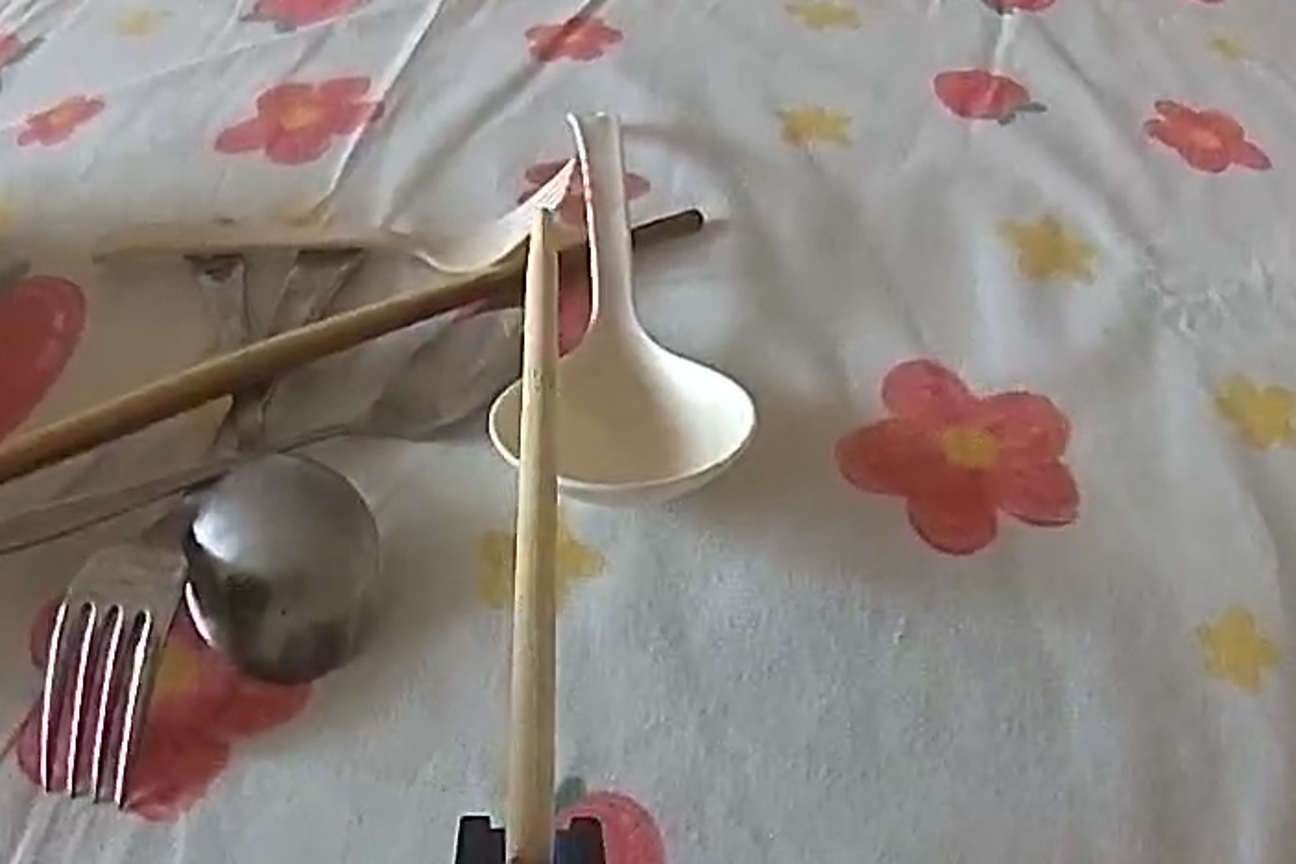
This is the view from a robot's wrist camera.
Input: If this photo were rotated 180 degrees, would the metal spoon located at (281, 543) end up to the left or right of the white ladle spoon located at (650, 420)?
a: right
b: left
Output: a
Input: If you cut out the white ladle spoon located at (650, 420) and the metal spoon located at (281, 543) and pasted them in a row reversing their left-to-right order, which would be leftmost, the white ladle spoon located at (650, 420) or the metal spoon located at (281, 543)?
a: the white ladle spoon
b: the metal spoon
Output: a
